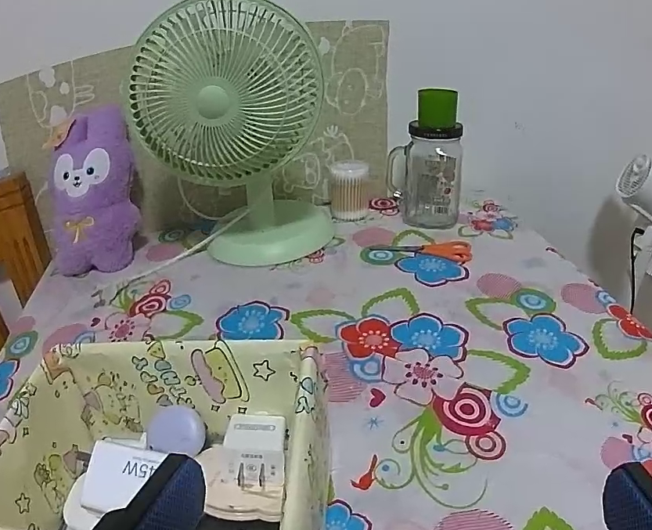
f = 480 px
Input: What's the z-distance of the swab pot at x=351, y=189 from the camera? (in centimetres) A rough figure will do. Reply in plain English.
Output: About 67 cm from the camera.
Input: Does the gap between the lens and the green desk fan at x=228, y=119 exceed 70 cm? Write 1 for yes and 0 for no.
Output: 0
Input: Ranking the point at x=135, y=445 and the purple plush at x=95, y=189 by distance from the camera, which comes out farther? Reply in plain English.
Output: The farther one is the purple plush at x=95, y=189.
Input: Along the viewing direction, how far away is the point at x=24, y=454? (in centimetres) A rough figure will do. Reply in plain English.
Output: 24 cm, roughly.
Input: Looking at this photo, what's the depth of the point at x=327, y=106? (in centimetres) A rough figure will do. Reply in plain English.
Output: It's about 69 cm away.
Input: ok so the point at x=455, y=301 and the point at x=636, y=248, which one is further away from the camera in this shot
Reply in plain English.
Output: The point at x=636, y=248 is further.
